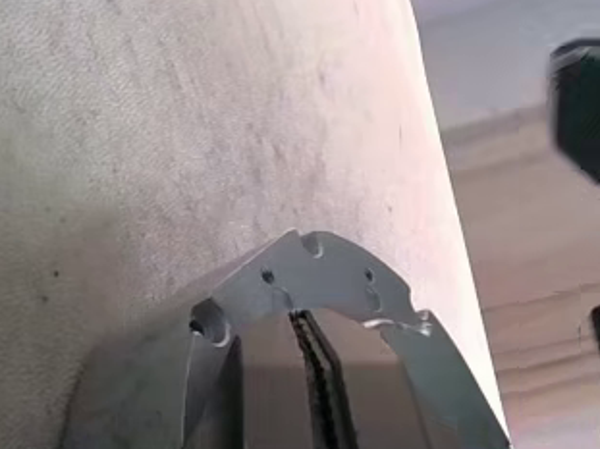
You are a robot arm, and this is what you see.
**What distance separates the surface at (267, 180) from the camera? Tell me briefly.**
It's about 25.9 cm away.

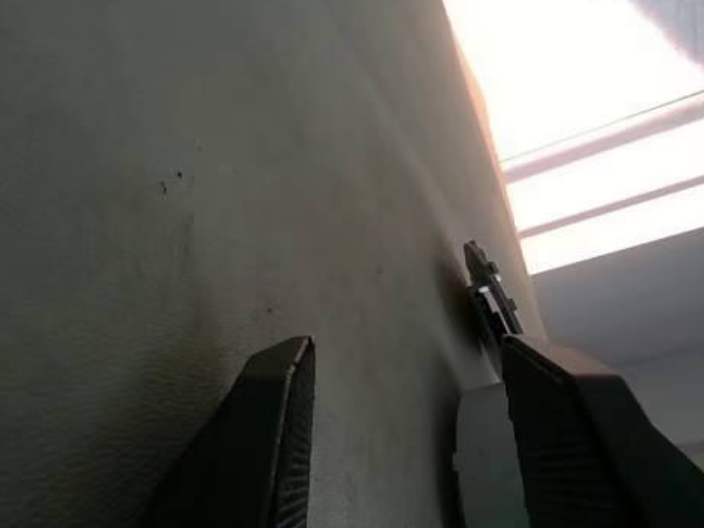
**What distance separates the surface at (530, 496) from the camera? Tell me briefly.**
It's about 9.4 cm away.

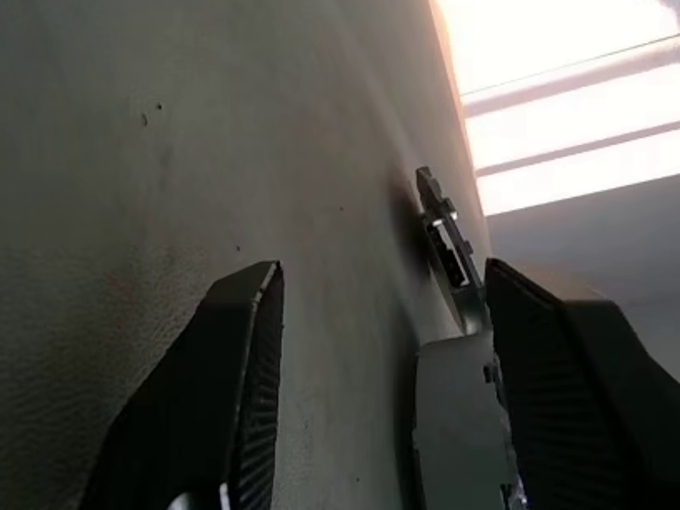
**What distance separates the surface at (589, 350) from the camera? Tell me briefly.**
It's about 7.2 cm away.

